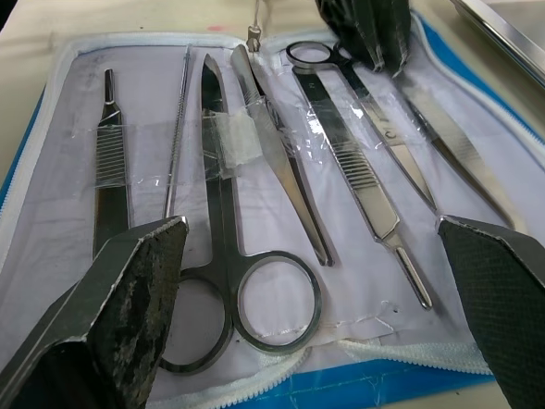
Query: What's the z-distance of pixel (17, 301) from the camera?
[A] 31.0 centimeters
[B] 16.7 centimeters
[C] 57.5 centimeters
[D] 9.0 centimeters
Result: D
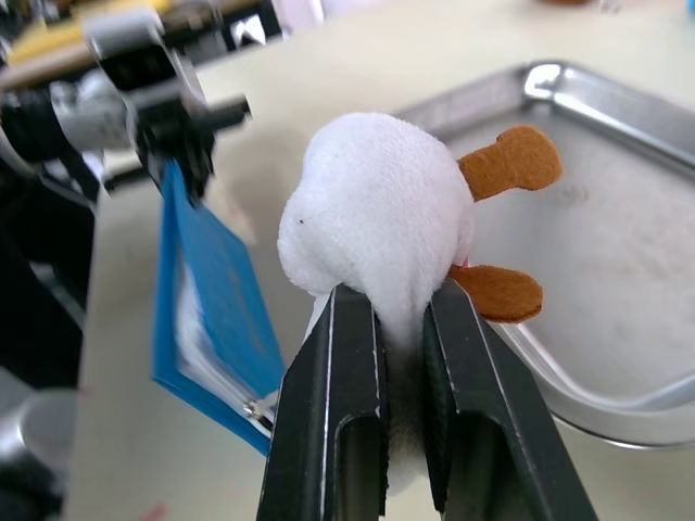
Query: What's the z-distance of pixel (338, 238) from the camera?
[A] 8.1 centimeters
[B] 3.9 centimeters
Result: A
